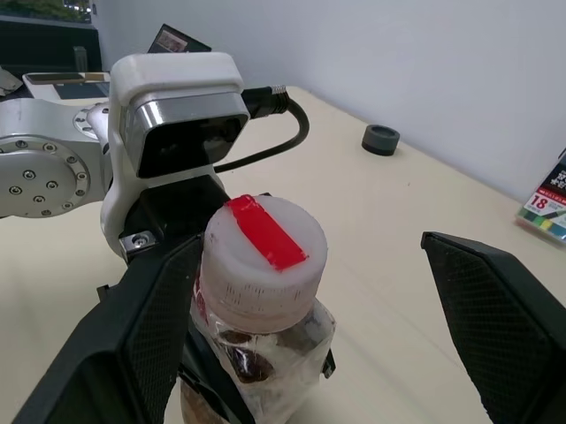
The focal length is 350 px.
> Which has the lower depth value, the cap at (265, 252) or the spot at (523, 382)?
The spot at (523, 382) is the nearer one.
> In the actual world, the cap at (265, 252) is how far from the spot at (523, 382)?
Just about 6.9 centimeters.
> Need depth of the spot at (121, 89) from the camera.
It's 11.5 centimeters away.
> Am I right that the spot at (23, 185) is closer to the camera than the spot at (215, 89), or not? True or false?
false
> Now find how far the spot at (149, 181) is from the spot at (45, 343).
Estimated: 17.3 centimeters.
